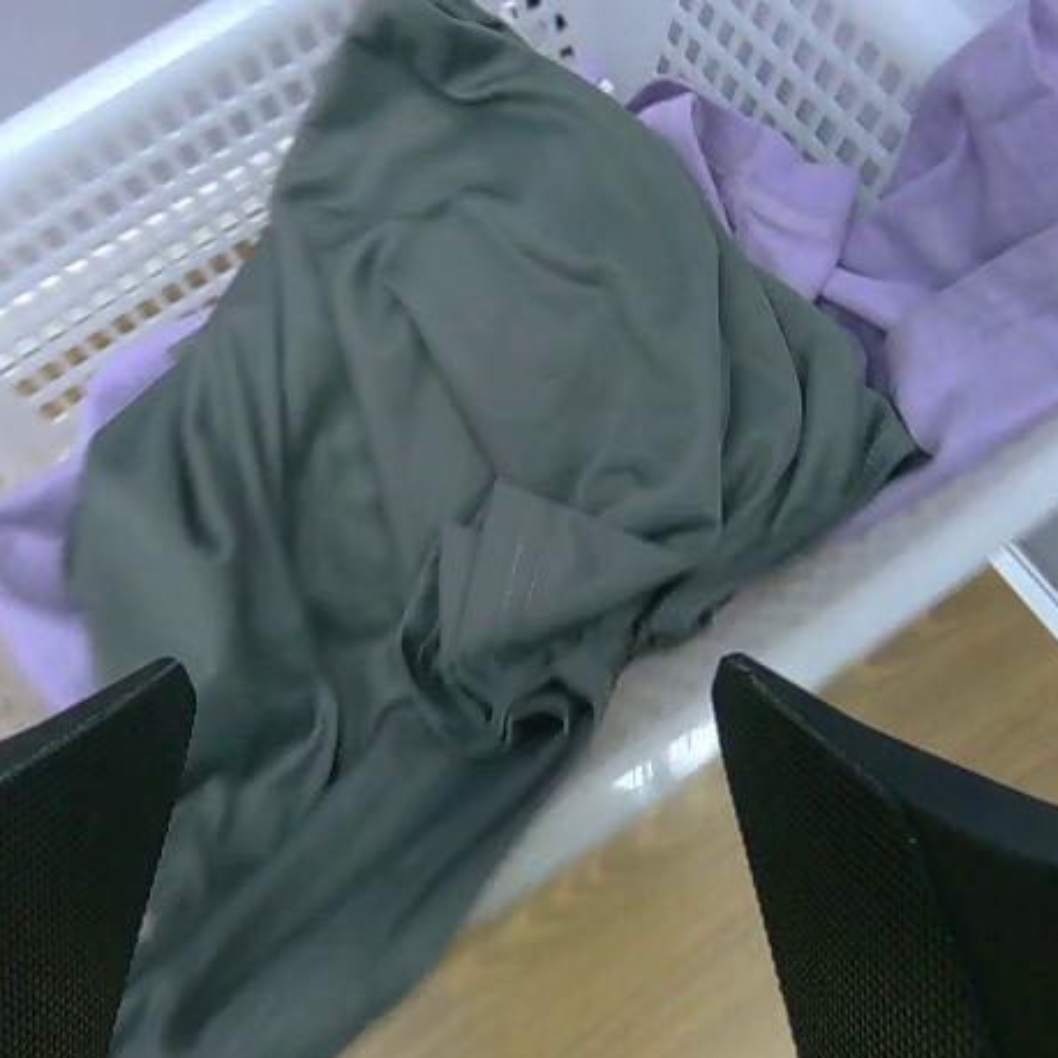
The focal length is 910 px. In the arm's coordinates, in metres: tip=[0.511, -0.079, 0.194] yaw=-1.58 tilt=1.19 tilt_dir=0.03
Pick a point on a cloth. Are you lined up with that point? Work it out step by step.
Cloth: pixel (493, 416)
Where the gripper would land if it went straight down: (500, 753)
Offset right in the picture ≈ 0.000 m
Offset up in the picture ≈ 0.102 m
Picture right, in the arm's axes = (cos(yaw), sin(yaw)) = (cos(-1.58), sin(-1.58)) = (-0.009, -1.000)
Picture up, in the arm's axes = (-sin(yaw), cos(yaw)) = (1.000, -0.009)
Move = offset right × picture right + offset up × picture up = 0.000 × (-0.009, -1.000) + 0.102 × (1.000, -0.009) = (0.102, -0.001) m
New position = tip + move = (0.511, -0.079) + (0.102, -0.001) = (0.613, -0.080) m
Distance to move = √(0.102² + (-0.001)²) = 0.102 m
Lined up (within 0.02 m)? 0.102 ≥ 0.02, so no
